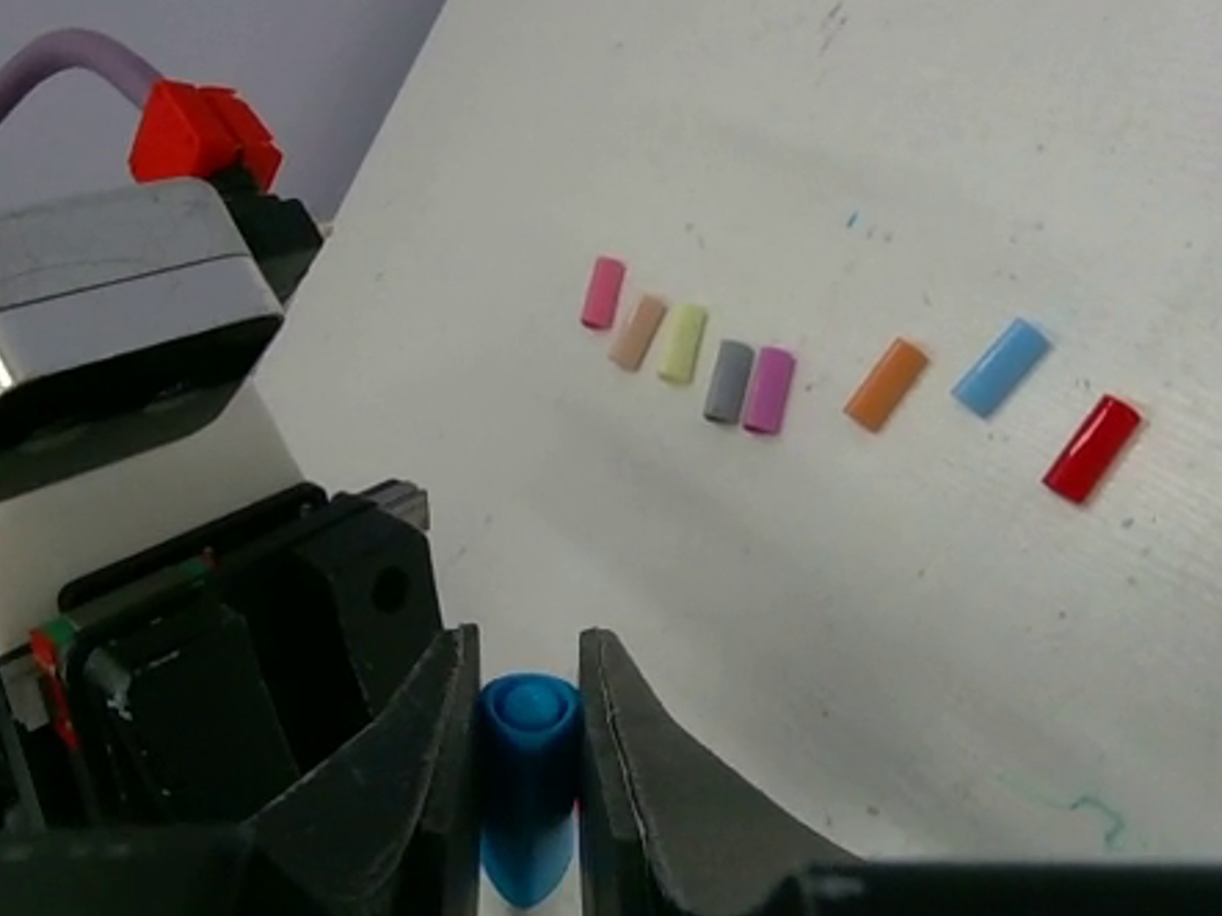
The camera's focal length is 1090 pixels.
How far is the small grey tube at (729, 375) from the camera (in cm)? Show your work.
Actual span ≈ 3.1 cm
Edges: (718, 423), (738, 343)
Span in the image = √((738 − 718)² + (423 − 343)²) = 82 px
Distance from the camera = focal length × actual span / span in the image = 1090 × 3.1 / 82 = 41.2 cm
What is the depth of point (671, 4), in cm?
50.0
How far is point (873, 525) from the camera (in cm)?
35.2
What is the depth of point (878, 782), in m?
0.327
